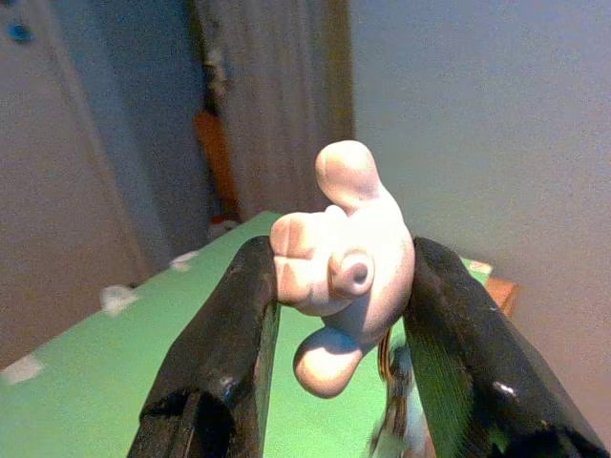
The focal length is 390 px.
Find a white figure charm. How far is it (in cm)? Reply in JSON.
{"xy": [345, 257], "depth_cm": 8.2}
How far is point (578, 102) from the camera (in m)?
0.438
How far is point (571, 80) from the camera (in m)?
0.433
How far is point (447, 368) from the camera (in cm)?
6.8
